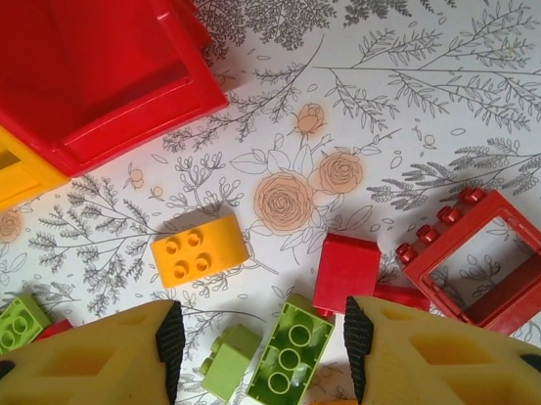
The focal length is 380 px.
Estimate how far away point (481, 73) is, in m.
0.224
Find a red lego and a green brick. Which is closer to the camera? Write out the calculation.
Red lego: pixel (540, 280), depth ~ 18.8 cm
Green brick: pixel (20, 324), depth ~ 28.2 cm
Comparison: 18.8 < 28.2
Closer: red lego
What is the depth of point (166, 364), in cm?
7.9
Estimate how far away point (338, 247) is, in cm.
21.1
